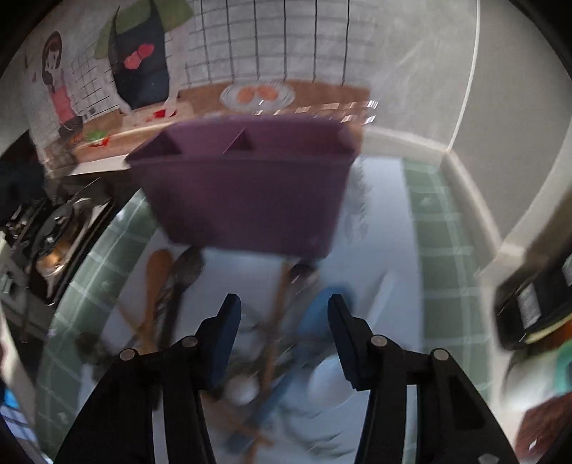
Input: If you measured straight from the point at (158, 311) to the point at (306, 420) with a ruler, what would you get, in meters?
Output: I get 0.156 meters.
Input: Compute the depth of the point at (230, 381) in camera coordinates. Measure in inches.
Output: 5.5 inches from the camera.
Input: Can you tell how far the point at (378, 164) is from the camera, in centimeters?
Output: 28.8 centimeters or so.
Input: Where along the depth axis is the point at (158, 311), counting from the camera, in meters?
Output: I'd say 0.172 meters.
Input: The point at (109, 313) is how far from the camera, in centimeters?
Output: Roughly 16.5 centimeters.
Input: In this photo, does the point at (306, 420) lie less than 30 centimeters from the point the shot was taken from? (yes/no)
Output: Yes.
